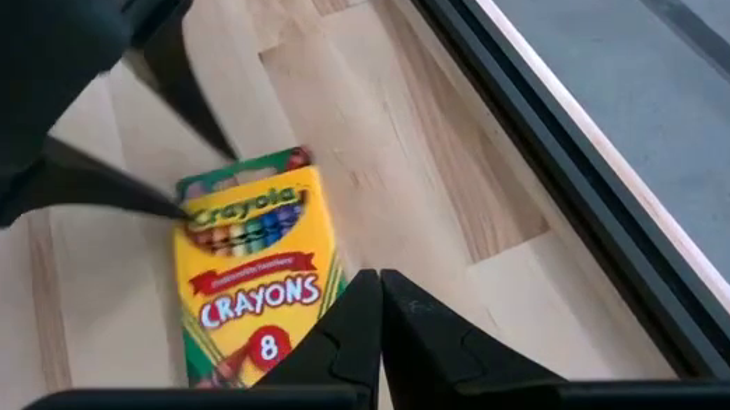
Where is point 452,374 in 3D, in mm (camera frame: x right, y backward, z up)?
(12, -61, -23)

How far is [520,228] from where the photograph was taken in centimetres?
20.9

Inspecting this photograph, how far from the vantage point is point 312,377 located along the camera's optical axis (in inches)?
2.33

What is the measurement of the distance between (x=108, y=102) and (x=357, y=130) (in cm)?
14.5

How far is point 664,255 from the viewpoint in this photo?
7.24 inches

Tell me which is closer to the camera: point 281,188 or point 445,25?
point 281,188

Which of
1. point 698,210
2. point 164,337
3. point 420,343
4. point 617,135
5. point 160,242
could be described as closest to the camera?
point 420,343

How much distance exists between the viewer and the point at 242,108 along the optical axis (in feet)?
0.810

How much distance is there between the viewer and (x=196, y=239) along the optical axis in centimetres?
20.8

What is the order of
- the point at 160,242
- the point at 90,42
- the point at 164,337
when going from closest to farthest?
the point at 90,42
the point at 164,337
the point at 160,242

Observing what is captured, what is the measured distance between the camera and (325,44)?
0.867 feet

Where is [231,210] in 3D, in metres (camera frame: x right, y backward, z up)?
(-0.063, -0.213, -0.003)

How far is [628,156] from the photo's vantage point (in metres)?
1.178

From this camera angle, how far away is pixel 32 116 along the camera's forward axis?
11.2 centimetres

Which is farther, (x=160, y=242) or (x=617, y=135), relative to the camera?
(x=617, y=135)

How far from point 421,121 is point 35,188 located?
170 mm

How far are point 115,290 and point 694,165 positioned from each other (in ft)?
4.387

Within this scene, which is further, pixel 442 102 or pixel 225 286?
pixel 442 102

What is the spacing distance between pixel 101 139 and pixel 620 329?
0.268 m

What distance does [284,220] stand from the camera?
210mm

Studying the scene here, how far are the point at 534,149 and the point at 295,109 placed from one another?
12.2 centimetres

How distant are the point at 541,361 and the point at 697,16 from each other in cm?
160.9

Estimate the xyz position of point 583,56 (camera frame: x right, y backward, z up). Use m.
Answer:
(0.619, -1.328, 0.420)
